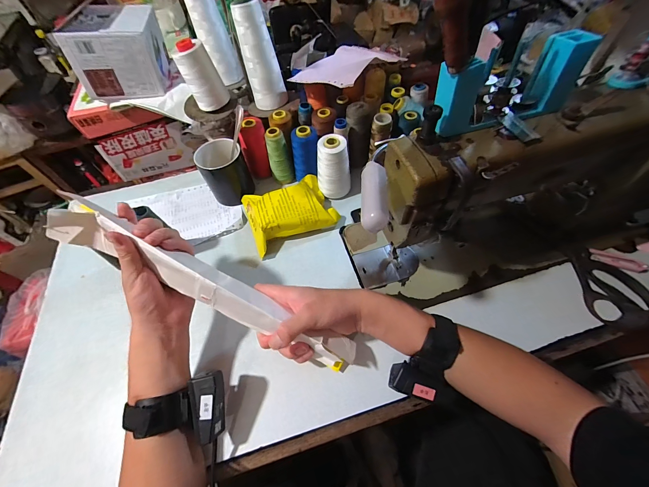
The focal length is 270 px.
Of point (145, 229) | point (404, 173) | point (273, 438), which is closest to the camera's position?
point (404, 173)

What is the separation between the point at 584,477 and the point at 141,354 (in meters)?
0.485

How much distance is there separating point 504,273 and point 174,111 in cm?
83.1

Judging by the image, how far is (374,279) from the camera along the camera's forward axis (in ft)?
1.406

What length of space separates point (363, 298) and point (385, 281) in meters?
0.111

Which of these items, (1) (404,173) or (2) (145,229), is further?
(2) (145,229)

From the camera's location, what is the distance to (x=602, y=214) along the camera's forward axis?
0.382m

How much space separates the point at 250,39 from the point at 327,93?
0.172 meters

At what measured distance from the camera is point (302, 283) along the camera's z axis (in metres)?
0.434

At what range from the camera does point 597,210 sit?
384 millimetres

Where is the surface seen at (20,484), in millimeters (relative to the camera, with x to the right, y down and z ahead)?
(-350, 278, 315)

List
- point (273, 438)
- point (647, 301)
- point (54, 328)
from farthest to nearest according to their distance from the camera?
point (54, 328) > point (647, 301) > point (273, 438)

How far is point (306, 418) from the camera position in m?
0.339

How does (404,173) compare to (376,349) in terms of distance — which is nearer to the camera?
(404,173)

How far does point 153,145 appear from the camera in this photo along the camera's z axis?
82.0 centimetres

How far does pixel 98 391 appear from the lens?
364mm

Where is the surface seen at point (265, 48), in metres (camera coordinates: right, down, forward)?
(-0.107, -0.350, 0.492)

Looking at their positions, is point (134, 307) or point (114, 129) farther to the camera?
point (114, 129)

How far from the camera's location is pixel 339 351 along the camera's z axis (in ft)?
1.052

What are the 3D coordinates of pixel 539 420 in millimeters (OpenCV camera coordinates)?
(222, 183, 282)

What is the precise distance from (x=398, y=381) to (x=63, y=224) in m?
0.397

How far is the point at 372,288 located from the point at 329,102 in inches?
16.13

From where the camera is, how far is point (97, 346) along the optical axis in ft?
1.318
